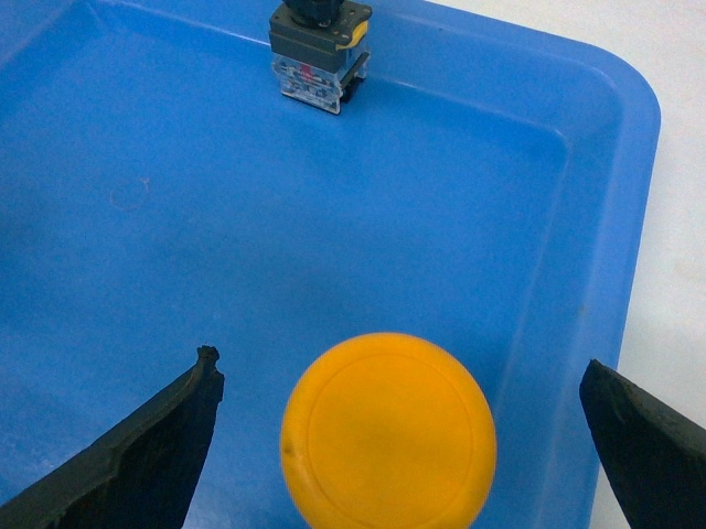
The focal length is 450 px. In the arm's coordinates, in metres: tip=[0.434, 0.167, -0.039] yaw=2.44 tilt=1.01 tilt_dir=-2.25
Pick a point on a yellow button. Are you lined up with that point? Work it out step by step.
Yellow button: pixel (388, 431)
Going straight down, the gripper lands at: (398, 375)
Gap right in the image ≈ -0.003 m
Gap up in the image ≈ -0.015 m
Image right, in the arm's axes = (cos(yaw), sin(yaw)) = (cos(2.44), sin(2.44)) = (-0.764, 0.645)
Image up, in the arm's axes = (-sin(yaw), cos(yaw)) = (-0.645, -0.764)
Move = gap right × image right + gap up × image up = -0.003 × (-0.764, 0.645) + (-0.015) × (-0.645, -0.764) = (0.012, 0.010) m
Target = tip + move = (0.434, 0.167) + (0.012, 0.010) = (0.446, 0.177) m
Length of the move = √(0.012² + 0.010²) = 0.016 m
Lined up (within 0.02 m)? 0.016 < 0.02, so yes
